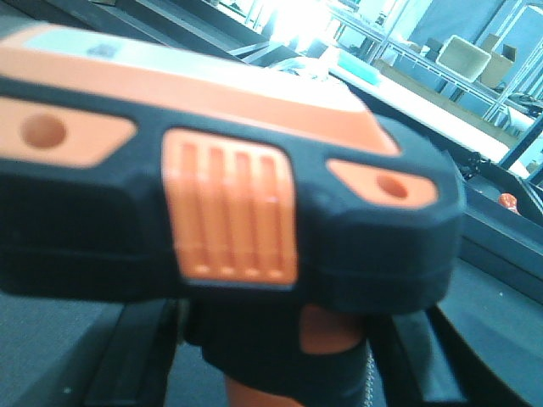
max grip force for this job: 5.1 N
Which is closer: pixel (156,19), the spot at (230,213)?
the spot at (230,213)
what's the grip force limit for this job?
5.1 N
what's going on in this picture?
a chunky black and orange object, maybe a power tool, is right up close to the camera, with a dark surface under it and shelves of stuff in the background.
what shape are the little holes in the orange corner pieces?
round
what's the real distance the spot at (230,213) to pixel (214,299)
roughly 1.5 centimeters
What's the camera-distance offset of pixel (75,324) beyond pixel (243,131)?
roughly 26.8 centimeters
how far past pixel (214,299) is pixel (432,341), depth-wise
roughly 2.1 centimeters
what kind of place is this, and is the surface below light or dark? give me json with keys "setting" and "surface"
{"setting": "indoor workspace with shelves", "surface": "dark"}
